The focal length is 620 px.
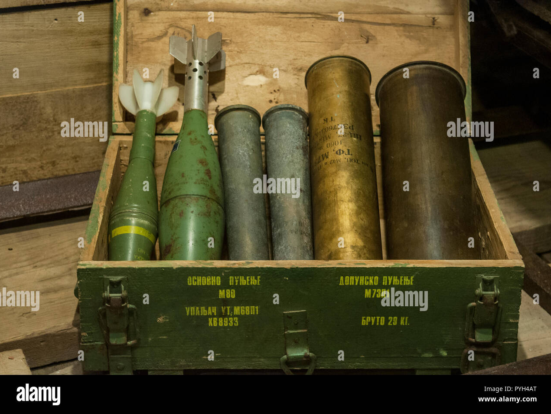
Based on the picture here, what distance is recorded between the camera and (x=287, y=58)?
233cm

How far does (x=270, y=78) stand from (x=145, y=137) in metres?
0.56

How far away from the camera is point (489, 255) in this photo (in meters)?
1.78

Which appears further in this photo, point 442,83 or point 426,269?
point 442,83

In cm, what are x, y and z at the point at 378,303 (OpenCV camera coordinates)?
(26, 24, 156)

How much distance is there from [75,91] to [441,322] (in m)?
1.75

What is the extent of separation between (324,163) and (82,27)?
1278mm

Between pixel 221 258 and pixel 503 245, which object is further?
pixel 221 258

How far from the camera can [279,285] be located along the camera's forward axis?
1.55 metres

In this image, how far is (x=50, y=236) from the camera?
8.03 ft

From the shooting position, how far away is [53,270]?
2.35 meters

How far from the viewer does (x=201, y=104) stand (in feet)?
6.80

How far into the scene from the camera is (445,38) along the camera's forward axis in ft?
7.80

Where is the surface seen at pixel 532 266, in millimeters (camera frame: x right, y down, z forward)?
(959, 222, 2299)

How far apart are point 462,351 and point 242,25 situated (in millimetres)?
1441

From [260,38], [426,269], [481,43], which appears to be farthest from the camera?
[481,43]

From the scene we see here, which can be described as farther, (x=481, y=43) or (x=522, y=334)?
(x=481, y=43)

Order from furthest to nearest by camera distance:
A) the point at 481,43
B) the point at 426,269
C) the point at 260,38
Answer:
1. the point at 481,43
2. the point at 260,38
3. the point at 426,269

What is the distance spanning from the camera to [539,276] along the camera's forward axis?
227 cm

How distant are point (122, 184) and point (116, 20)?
75 centimetres

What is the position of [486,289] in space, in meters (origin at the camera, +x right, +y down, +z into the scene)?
(0.53, 0.21, 1.55)

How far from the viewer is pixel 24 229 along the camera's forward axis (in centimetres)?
245

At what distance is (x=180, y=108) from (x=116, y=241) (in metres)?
0.70
